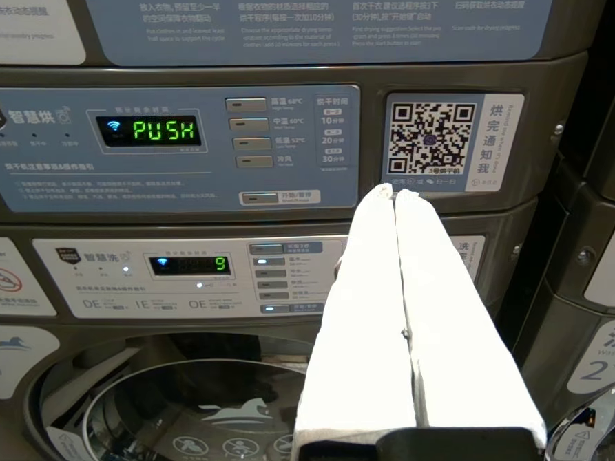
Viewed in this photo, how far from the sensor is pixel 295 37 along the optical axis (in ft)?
0.937

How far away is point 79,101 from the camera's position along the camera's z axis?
0.322m

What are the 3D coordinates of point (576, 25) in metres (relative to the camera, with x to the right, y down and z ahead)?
(0.178, -0.137, 0.285)

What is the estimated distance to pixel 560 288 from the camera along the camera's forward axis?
46.3 centimetres

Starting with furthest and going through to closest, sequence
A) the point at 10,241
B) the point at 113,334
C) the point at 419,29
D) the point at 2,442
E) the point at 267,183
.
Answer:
the point at 2,442 → the point at 113,334 → the point at 10,241 → the point at 267,183 → the point at 419,29

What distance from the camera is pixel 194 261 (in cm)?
41.3

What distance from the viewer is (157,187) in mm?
363

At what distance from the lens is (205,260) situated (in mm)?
412

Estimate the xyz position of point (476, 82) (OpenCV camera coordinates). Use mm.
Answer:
(117, -102, 303)

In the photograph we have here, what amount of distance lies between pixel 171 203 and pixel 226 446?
45.9cm

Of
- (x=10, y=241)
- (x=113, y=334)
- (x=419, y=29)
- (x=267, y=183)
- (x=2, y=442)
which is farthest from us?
(x=2, y=442)

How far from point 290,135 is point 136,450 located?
60.0 centimetres

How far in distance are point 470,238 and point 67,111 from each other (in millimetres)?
329

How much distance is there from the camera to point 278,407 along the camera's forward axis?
617mm

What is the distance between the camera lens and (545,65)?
0.298m

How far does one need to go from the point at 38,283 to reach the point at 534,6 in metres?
0.474

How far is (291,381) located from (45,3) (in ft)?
1.499

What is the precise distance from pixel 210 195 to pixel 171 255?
0.263 feet

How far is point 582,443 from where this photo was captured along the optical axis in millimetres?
620

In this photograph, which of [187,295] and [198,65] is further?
[187,295]

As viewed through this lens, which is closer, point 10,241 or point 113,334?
point 10,241

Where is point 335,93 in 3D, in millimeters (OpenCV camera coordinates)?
(20, -92, 307)
